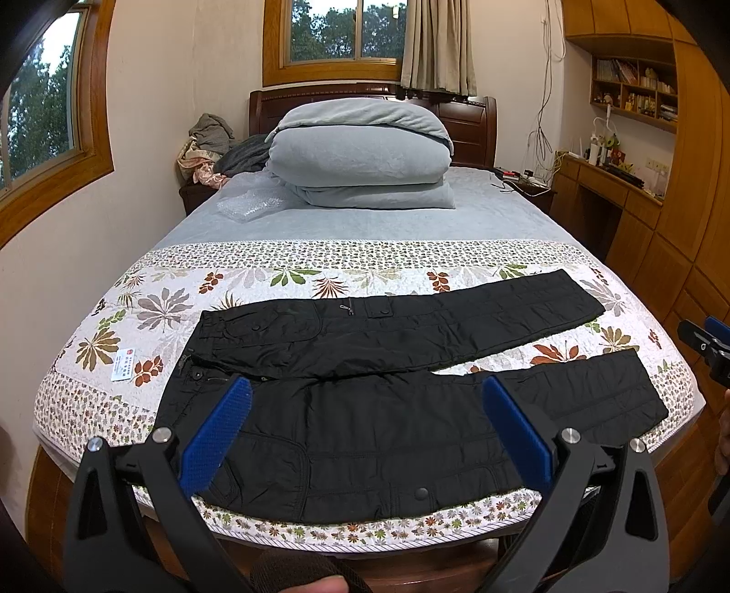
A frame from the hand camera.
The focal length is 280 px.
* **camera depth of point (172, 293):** 59cm.
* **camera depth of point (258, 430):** 33cm.
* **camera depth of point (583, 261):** 77cm.
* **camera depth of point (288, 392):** 38cm.
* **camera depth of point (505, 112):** 165cm.
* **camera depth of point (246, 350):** 45cm.
